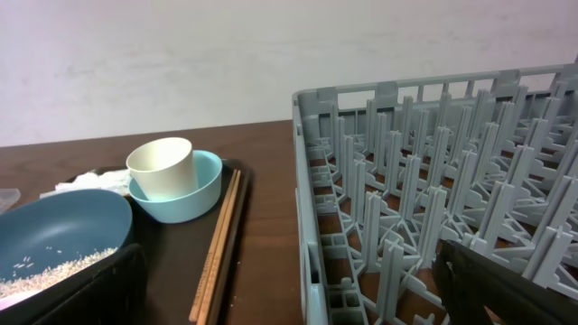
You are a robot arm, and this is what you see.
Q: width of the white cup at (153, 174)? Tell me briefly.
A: Roughly 6.8 cm.
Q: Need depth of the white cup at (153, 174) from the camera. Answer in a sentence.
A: The depth is 31.8 cm.
